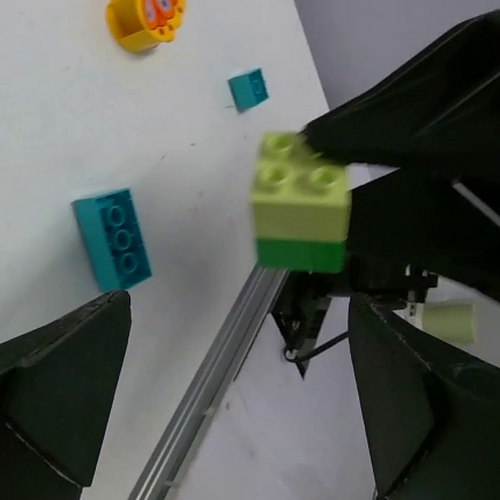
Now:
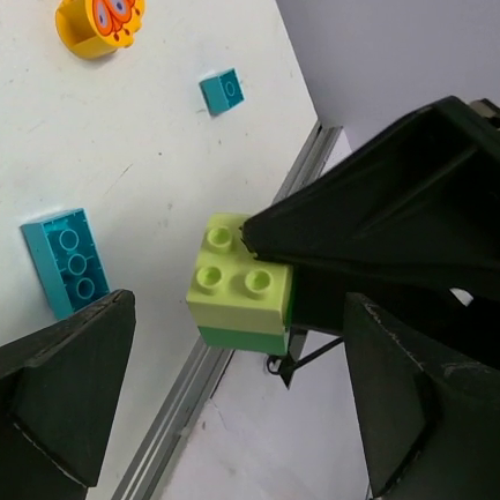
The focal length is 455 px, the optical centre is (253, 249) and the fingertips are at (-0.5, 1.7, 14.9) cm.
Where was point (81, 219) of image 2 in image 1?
[127, 198]
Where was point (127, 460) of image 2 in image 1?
[158, 433]
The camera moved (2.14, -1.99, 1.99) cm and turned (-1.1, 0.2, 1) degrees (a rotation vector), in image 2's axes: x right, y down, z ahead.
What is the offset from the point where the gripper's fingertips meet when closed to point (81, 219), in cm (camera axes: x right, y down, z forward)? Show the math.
In image 1: (127, 198)
Lens distortion: small
Corrected for the turn = (127, 198) rotated by (1.1, -0.2, -1) degrees = (124, 191)
Shift in x = 124 - 81 = 43 px
Pixels from centre = 124 - 253 = -129 px
Depth = (focal length · move right - pixels from centre · move ahead) / shift = (455 · 2.14 - (-129) · 1.99) / 43 = (973.7 - (-256.71)) / 43 = 1230.41 / 43 = 28.6 cm
Right of the camera = (x - centre x) · depth / focal length = (81 - 253) · 28.6 / 455 = -10.8 cm
Down from the camera = (y - centre y) · depth / focal length = (219 - 249) · 28.6 / 455 = -1.9 cm
Offset = (right, down, depth) - fingertips = (-10.8, -1.9, 28.6) - (-0.5, 1.7, 14.9) = (-10.3, -3.6, 13.7) cm
Would closing now pinch that exact spot? no
